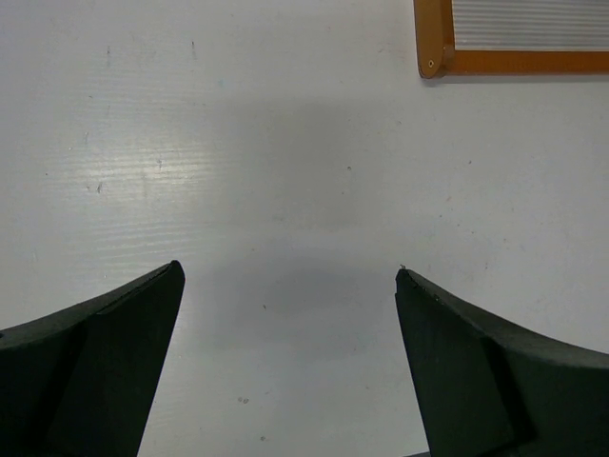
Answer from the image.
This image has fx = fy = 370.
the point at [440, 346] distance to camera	10 cm
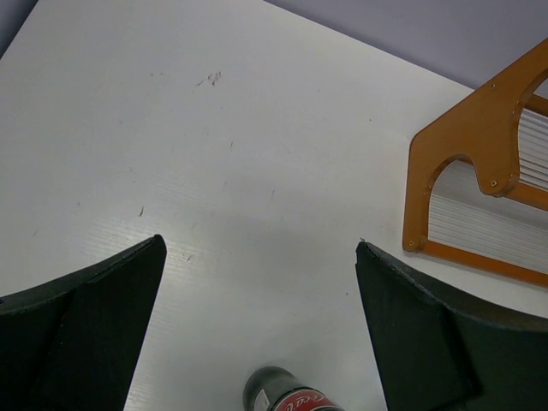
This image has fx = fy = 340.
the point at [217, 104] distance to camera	46 cm
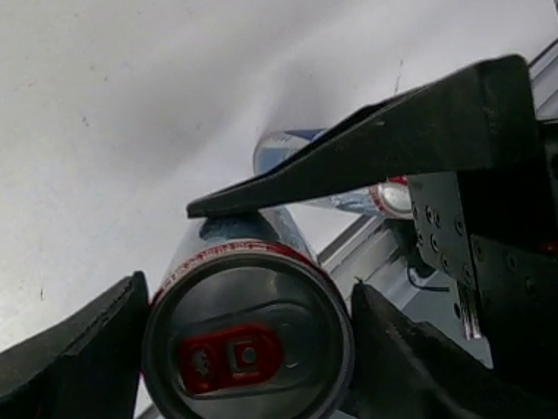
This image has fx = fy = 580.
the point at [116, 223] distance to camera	37 cm
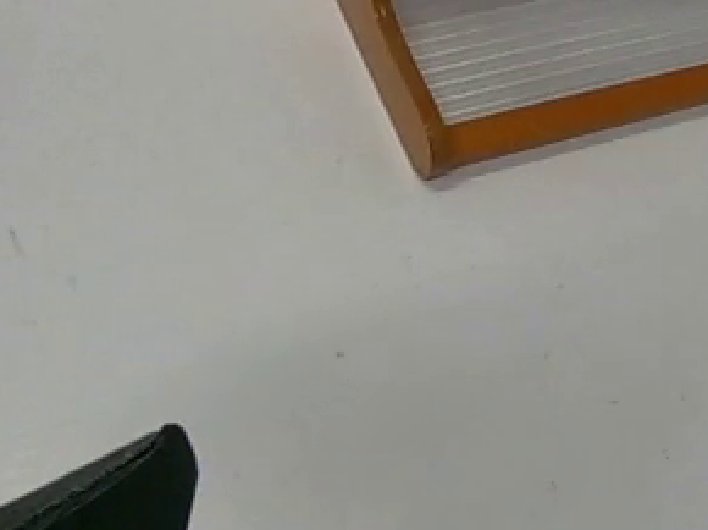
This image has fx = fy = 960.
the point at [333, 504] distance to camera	44 cm
